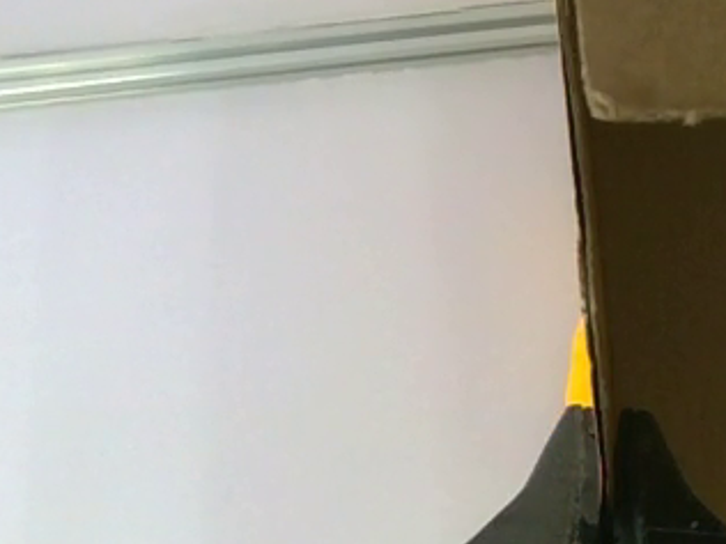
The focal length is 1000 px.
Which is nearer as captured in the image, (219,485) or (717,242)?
(717,242)

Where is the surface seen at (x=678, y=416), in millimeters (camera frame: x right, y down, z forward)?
(54, 25, 165)

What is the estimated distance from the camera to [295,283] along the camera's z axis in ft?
2.61

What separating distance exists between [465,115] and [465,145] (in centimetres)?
2.7

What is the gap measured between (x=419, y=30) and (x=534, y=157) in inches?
5.38

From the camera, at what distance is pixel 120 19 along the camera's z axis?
82.2 centimetres

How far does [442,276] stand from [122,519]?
0.936 ft

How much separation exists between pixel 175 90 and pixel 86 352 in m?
0.22

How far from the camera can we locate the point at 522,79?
820 millimetres

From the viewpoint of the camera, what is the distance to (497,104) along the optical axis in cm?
81.6

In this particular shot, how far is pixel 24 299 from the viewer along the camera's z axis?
0.83m

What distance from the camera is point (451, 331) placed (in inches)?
29.93

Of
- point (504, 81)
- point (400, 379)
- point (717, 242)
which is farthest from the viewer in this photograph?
point (504, 81)

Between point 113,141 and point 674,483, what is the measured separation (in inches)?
31.71

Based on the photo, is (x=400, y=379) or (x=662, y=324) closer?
(x=662, y=324)

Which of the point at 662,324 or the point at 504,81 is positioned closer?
the point at 662,324

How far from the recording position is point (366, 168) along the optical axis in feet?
2.69

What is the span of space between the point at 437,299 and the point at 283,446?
0.15 metres

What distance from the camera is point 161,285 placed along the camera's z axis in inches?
32.16

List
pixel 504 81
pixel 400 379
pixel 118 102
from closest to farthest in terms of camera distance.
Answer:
pixel 400 379, pixel 504 81, pixel 118 102

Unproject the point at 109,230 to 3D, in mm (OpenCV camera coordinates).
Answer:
(-188, -31, 840)

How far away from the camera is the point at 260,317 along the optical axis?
2.601ft

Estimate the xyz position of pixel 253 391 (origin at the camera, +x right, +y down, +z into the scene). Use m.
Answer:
(-0.076, 0.089, 0.774)
